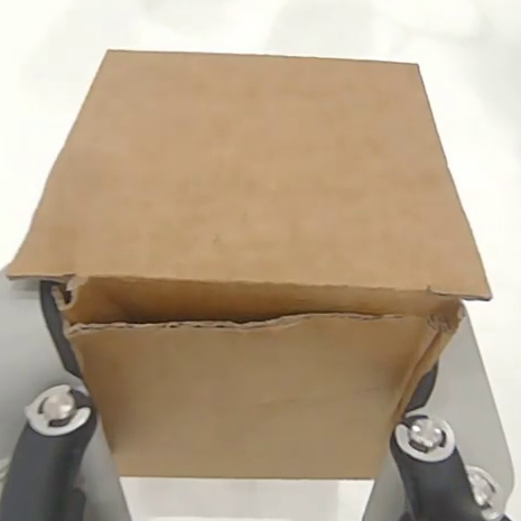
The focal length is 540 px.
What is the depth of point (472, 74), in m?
0.34
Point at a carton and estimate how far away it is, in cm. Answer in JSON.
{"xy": [252, 199], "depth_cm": 10.3}
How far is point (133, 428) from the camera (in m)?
0.13
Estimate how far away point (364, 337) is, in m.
0.10
